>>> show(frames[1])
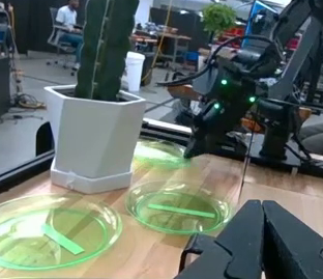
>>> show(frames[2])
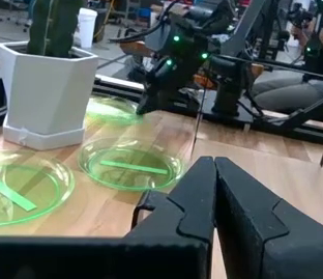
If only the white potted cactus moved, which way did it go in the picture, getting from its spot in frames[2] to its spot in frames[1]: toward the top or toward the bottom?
Toward the bottom
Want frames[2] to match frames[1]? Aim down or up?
Up
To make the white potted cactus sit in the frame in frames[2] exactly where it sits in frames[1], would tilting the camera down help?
No
